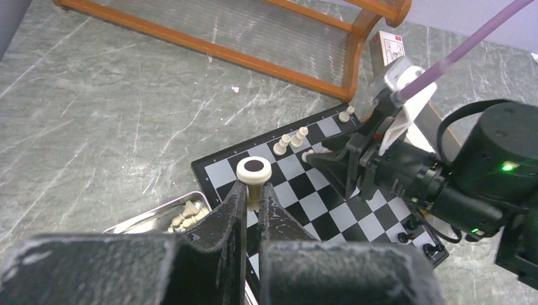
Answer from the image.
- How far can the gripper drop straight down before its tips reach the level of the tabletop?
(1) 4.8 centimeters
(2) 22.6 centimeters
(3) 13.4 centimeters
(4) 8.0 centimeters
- 2
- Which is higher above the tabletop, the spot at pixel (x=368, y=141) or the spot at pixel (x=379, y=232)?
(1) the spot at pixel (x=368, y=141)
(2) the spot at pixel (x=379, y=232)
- 1
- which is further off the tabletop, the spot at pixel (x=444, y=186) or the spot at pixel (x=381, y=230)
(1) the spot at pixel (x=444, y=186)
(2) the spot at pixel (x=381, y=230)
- 1
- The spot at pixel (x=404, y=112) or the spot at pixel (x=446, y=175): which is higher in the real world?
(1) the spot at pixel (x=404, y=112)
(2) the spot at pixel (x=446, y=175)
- 1
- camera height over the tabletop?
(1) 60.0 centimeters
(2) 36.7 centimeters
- 2
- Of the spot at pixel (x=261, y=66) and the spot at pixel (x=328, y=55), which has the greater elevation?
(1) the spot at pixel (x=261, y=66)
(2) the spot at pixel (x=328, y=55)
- 1
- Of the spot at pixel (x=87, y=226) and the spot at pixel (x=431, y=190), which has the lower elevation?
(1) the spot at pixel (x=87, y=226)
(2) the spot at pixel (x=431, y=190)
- 1
